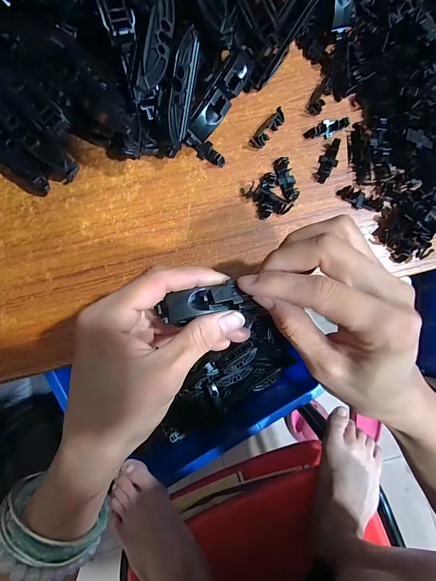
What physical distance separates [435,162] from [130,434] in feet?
0.923

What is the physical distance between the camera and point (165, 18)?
0.674ft

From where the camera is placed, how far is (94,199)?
0.241 meters

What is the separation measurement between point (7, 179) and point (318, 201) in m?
0.234

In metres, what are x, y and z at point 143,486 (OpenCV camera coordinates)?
(-0.097, 0.256, 0.421)

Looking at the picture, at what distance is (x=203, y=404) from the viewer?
62.6 cm

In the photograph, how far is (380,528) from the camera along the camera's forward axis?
435 millimetres

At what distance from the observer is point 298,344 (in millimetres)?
173

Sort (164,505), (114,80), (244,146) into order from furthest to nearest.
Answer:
(164,505) → (244,146) → (114,80)

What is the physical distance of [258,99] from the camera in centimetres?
25.6

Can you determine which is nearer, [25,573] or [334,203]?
[25,573]

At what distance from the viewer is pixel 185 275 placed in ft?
0.553

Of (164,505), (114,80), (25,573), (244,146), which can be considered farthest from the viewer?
(164,505)

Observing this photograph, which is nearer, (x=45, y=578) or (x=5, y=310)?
(x=45, y=578)

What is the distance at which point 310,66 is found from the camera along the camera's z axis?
0.260m

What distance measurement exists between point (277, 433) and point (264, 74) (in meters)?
0.796

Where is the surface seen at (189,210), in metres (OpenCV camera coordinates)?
(-0.022, -0.061, 0.247)

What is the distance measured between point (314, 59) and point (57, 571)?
1.279ft

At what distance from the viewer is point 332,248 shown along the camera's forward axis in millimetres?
157

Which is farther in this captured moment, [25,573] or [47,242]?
[47,242]

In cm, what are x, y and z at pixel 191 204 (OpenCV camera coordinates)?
(-2.0, -6.6, 24.7)

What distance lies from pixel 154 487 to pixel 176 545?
6.9 cm

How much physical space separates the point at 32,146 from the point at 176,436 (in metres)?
0.553
